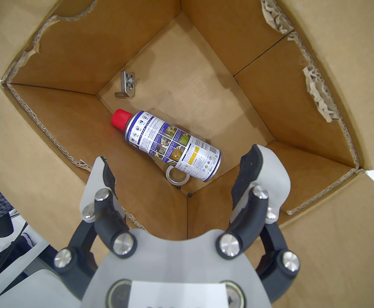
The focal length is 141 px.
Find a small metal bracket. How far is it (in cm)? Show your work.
Pixel: (127, 84)
Edges: (124, 97), (126, 71)
Size in pixels = sqrt((126 - 124)^2 + (97 - 71)^2) = 26 px
True size: about 4.4 cm
Distance = focal length * true size / size in pixels = 141 * 4.4 / 26 = 23.9 cm
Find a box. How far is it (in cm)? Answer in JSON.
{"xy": [263, 87], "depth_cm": 18.7}
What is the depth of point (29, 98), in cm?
13.5
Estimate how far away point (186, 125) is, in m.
0.272
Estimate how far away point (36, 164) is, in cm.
13.7
